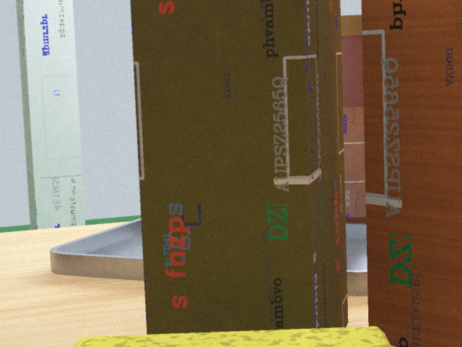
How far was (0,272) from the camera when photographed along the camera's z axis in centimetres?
60.0

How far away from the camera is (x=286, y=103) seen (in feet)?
1.179

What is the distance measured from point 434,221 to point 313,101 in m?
0.074

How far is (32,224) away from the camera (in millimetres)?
1874

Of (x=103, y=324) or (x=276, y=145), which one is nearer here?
(x=276, y=145)

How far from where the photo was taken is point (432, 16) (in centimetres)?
39.1

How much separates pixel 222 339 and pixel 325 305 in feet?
0.251

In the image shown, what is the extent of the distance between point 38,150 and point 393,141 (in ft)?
4.681

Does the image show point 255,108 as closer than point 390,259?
Yes

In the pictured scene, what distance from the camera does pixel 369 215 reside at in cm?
42.8

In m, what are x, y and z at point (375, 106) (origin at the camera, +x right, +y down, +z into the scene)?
(0.060, -0.027, 0.419)

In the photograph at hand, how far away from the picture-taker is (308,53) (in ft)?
1.187

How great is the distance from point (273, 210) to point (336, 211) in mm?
67

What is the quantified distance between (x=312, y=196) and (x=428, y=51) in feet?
0.255

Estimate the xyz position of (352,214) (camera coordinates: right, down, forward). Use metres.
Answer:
(0.078, 0.026, 0.656)

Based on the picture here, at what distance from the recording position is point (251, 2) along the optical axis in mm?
358

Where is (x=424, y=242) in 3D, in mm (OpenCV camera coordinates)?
(77, 28, 406)

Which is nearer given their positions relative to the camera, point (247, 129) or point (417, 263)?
point (247, 129)

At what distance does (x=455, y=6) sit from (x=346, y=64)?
0.885ft

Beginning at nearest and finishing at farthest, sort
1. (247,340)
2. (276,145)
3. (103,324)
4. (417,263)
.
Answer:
1. (247,340)
2. (276,145)
3. (417,263)
4. (103,324)

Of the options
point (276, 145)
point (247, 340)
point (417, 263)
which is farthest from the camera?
point (417, 263)

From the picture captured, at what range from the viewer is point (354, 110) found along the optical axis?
647mm

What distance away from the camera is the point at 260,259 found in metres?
0.369
